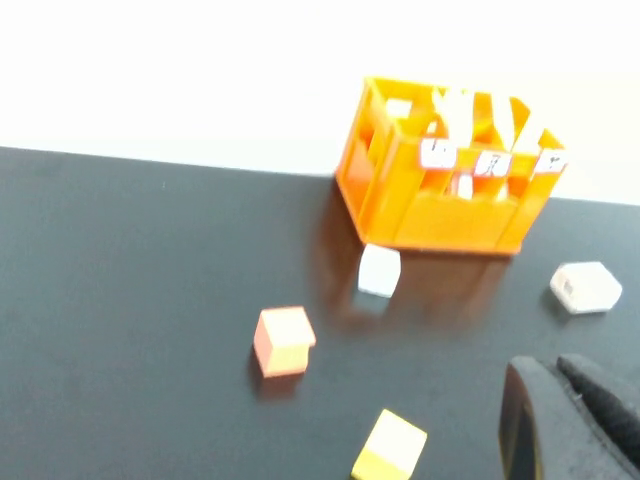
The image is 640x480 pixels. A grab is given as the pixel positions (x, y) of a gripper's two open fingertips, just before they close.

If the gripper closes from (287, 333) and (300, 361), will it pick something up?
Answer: No

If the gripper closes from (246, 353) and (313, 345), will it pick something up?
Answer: Yes

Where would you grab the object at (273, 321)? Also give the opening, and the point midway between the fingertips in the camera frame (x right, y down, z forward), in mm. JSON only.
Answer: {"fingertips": [[227, 338], [330, 349]], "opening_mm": 87, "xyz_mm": [-30, 81, 503]}

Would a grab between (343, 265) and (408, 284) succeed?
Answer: Yes

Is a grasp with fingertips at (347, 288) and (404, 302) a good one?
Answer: No

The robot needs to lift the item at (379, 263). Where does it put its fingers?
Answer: [[348, 268], [402, 282]]

